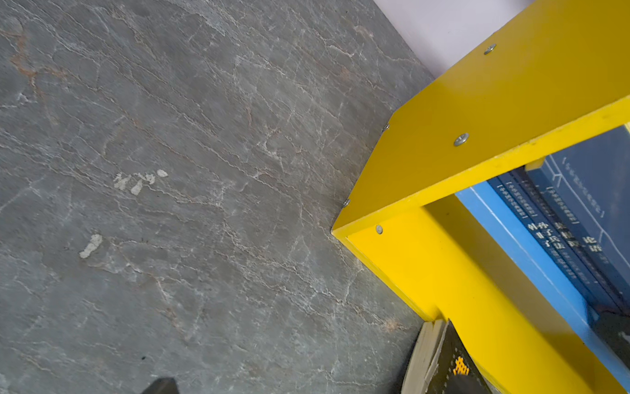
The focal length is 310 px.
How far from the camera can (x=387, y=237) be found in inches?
13.18

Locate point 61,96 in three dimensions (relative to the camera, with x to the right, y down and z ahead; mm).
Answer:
(-184, -68, 224)

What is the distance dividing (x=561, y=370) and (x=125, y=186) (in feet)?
1.939

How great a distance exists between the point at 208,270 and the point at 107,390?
94 millimetres

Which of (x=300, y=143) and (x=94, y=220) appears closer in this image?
(x=94, y=220)

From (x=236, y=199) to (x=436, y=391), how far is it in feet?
0.803

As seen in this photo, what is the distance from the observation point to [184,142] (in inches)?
10.30

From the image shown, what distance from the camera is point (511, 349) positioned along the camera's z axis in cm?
39.2

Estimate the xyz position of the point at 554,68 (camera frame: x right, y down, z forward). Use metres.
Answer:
(0.140, -0.069, 0.190)

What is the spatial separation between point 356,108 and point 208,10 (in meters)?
0.187

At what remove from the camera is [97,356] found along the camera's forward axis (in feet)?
0.614

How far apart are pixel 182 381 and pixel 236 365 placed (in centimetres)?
3.9

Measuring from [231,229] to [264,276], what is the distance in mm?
47

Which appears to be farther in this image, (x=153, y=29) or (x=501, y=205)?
(x=153, y=29)

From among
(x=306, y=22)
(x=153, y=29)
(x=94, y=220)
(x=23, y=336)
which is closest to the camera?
(x=23, y=336)

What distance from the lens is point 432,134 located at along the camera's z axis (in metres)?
0.271

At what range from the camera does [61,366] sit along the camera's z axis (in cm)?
17.7

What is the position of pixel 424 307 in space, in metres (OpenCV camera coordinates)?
(0.119, 0.113, 0.333)

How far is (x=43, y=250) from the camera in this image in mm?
190

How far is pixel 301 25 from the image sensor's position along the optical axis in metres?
0.382

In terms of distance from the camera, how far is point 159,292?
217 millimetres

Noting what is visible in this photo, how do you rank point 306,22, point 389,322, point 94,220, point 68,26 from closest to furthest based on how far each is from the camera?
1. point 94,220
2. point 68,26
3. point 389,322
4. point 306,22

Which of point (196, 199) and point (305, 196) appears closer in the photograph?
point (196, 199)
